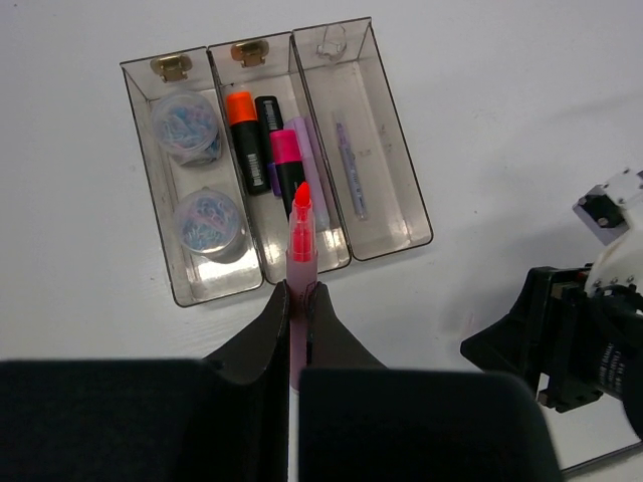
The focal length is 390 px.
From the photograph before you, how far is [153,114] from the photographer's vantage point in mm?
350

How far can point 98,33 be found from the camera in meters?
0.415

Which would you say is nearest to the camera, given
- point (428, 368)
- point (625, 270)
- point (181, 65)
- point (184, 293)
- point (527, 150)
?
point (625, 270)

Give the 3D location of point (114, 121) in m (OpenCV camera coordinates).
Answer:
(-0.214, -0.127, 0.405)

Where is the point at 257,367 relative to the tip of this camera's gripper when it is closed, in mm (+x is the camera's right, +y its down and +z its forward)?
(-6, 5, -77)

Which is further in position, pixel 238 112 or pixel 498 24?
pixel 498 24

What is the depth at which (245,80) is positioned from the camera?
0.418 m

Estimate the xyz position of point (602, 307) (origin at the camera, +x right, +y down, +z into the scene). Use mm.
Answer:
(174, 40, 240)

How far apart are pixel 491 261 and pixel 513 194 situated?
81 millimetres

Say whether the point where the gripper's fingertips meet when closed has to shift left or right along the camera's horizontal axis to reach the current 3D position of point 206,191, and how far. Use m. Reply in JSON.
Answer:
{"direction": "left", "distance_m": 0.096}

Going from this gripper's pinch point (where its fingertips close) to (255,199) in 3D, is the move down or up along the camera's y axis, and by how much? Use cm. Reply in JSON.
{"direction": "up", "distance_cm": 6.3}

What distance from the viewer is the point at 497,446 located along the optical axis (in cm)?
2.9

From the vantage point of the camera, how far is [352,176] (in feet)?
1.362

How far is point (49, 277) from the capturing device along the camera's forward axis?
380 mm

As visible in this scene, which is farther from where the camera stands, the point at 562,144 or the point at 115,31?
the point at 562,144

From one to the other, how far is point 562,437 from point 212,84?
51.9cm

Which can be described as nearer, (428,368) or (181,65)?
(181,65)

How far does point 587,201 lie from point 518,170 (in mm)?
191

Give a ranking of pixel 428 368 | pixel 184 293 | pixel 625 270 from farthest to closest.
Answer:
pixel 428 368 → pixel 184 293 → pixel 625 270

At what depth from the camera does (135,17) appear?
0.421m

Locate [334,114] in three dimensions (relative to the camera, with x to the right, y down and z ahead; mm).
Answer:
(15, -139, 426)

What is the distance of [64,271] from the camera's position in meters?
0.381

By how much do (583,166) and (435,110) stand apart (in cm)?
18.3

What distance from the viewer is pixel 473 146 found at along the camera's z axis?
438 millimetres

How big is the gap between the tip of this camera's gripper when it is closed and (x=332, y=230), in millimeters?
262

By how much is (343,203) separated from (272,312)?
1.023ft

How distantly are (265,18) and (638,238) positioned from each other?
1.334ft
